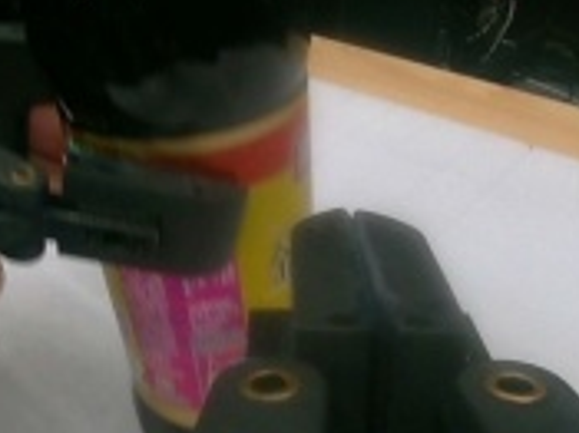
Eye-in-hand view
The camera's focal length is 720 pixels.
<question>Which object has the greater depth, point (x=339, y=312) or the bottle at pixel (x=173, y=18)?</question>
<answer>My answer is the bottle at pixel (x=173, y=18).</answer>
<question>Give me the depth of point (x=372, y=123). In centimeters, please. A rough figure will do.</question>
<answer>About 43 centimeters from the camera.</answer>
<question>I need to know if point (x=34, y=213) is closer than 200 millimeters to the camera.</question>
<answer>Yes</answer>
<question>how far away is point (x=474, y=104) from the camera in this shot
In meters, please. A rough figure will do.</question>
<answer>It's roughly 0.48 meters from the lens.</answer>
